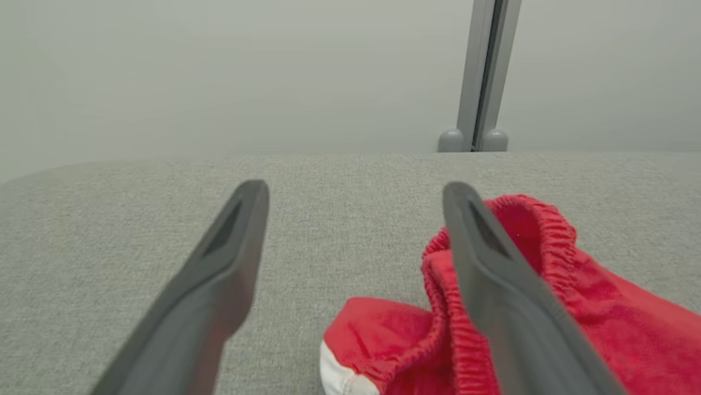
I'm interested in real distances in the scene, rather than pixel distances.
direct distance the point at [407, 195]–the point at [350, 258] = 8.6 cm.
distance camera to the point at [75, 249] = 31.3 cm.
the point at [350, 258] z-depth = 29.0 cm.
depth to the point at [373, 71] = 67.2 cm.
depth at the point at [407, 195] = 35.2 cm.
